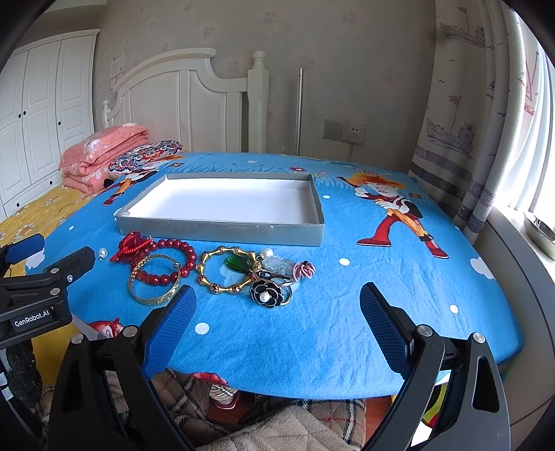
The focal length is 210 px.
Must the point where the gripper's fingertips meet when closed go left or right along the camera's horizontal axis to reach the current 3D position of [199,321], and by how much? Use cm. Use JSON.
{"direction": "left", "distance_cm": 7.1}

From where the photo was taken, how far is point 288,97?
0.81 metres

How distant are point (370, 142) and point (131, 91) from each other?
155.6 cm

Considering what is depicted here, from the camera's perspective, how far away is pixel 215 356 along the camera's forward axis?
0.14m

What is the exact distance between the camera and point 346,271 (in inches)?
8.91

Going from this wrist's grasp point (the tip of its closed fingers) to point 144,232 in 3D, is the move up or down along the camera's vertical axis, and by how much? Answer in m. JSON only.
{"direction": "up", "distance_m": 0.033}

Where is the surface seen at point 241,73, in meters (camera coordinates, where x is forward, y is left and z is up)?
(0.813, 0.177, 0.743)

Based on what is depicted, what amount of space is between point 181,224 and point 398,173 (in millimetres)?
621

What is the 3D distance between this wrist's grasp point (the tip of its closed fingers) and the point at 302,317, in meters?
0.07

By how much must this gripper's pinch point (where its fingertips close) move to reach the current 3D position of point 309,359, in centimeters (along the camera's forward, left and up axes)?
(1.4, -2.3, -6.4)

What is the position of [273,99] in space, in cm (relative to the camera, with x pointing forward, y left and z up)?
(84.1, 2.5, 58.8)

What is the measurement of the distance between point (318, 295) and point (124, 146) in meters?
1.35

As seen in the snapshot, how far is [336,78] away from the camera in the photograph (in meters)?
0.70

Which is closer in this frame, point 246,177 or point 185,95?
point 246,177

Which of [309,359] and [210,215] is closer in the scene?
[309,359]

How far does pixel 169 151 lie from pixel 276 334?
0.90m

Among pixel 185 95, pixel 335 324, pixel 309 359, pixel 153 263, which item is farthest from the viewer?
pixel 185 95

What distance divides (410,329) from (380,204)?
34.5 cm

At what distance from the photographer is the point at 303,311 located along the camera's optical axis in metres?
0.18

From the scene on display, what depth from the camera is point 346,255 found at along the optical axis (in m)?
0.25

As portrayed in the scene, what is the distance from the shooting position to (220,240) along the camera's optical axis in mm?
258

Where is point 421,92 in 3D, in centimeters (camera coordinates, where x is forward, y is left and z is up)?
(59.0, -58.0, 55.5)

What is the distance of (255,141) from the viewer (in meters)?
0.91

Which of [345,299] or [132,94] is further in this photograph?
[132,94]

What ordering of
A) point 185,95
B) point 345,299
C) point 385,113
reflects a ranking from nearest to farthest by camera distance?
1. point 345,299
2. point 385,113
3. point 185,95

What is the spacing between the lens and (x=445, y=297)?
0.18 meters

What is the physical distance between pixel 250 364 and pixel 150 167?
58.7cm
